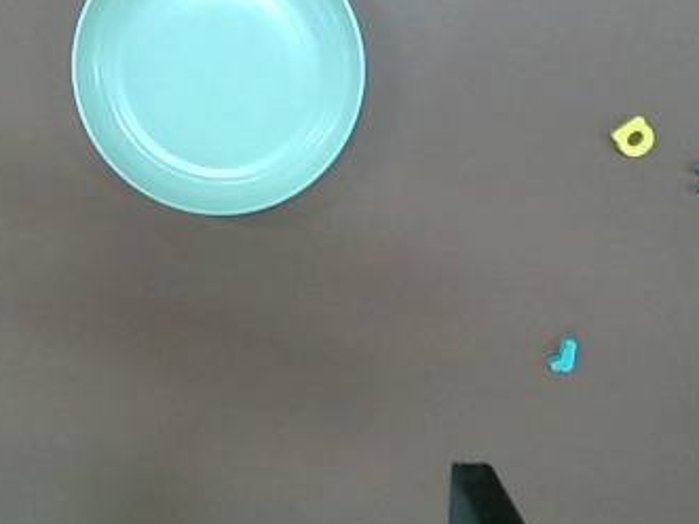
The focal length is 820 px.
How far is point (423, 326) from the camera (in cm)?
60.9
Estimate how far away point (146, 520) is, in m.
0.649
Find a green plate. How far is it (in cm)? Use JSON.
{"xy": [220, 45], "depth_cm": 56.7}
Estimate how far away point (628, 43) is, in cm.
56.3
